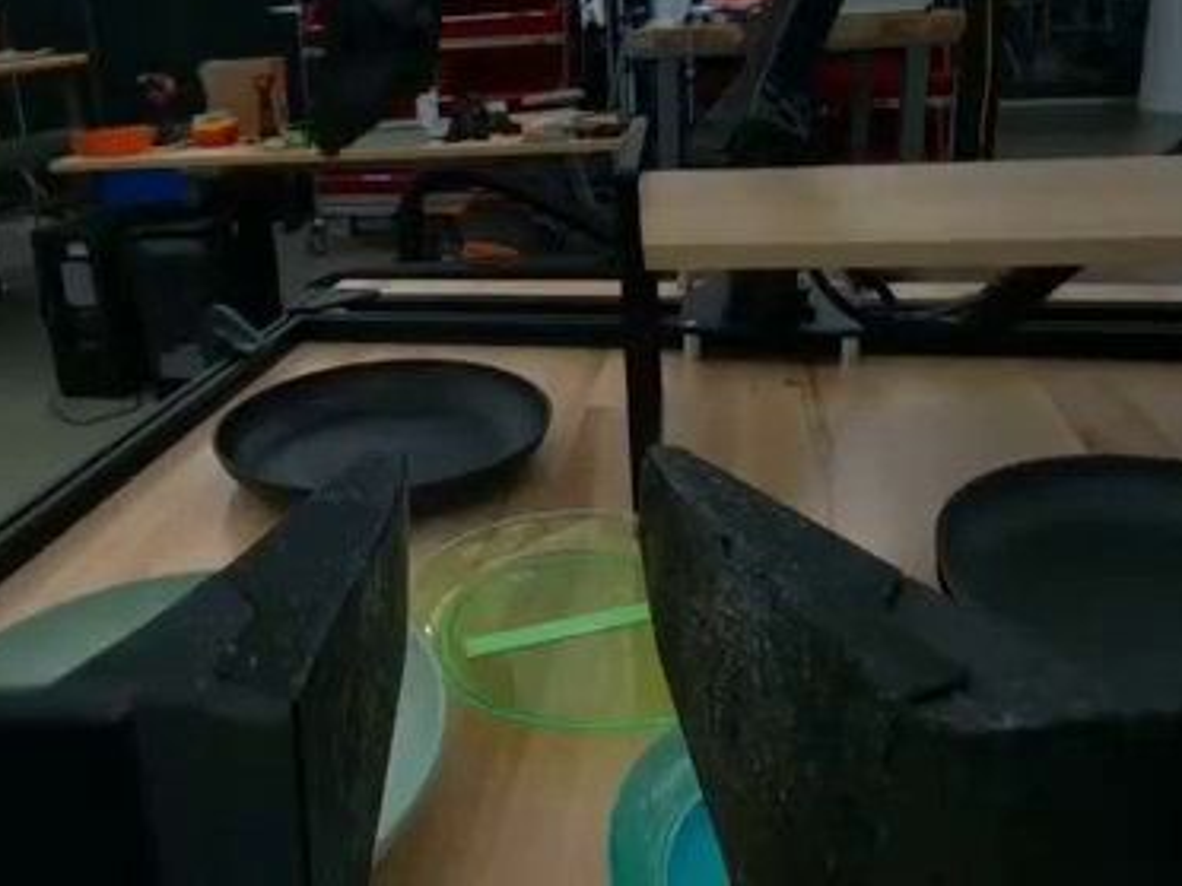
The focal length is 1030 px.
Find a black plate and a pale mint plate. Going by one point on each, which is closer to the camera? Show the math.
Black plate: at (452, 414), depth ≈ 66.8 cm
Pale mint plate: at (49, 643), depth ≈ 41.2 cm
Depths: 41.2 < 66.8
Answer: pale mint plate
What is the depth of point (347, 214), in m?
3.728
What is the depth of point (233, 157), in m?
3.021
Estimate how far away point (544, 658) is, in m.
0.419
